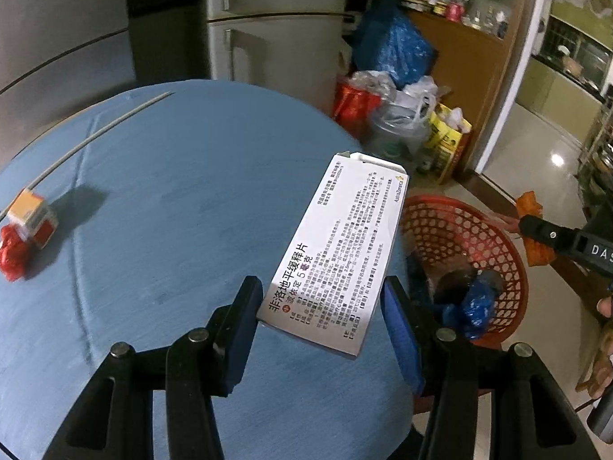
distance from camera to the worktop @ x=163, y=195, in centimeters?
Somewhere near 28.3 centimeters.

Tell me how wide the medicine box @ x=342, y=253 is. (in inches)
Around 1.7 inches, I'd say.

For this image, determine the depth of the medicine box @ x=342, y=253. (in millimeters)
I'd estimate 119 millimeters.

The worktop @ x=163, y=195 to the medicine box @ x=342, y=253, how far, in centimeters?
That's roughly 25.4 centimeters.

